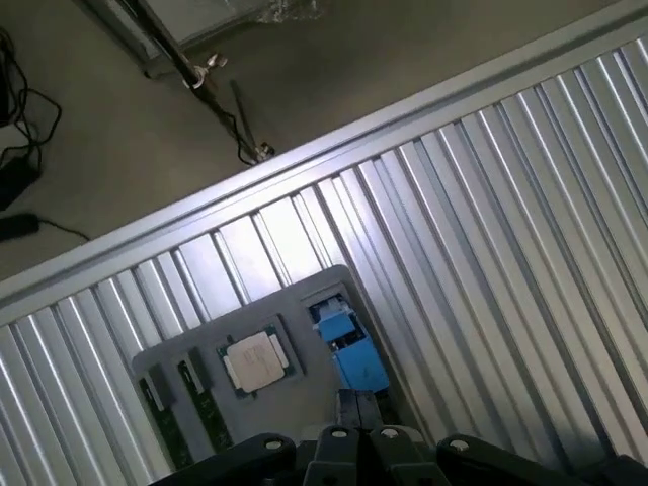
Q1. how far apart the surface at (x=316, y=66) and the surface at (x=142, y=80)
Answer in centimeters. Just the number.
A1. 53.8

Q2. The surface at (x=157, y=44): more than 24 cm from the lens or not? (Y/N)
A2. Y

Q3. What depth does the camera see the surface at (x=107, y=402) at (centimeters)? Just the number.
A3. 35.1

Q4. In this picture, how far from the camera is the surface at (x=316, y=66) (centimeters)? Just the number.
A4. 120.5

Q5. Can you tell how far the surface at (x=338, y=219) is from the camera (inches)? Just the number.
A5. 14.0

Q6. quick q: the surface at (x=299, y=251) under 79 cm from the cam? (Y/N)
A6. Y

